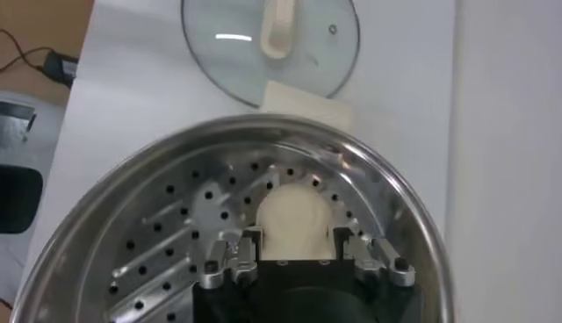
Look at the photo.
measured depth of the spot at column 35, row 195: 77 cm
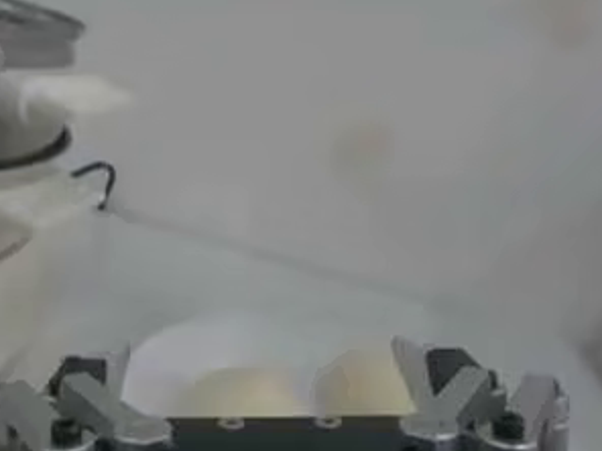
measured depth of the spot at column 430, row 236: 73 cm
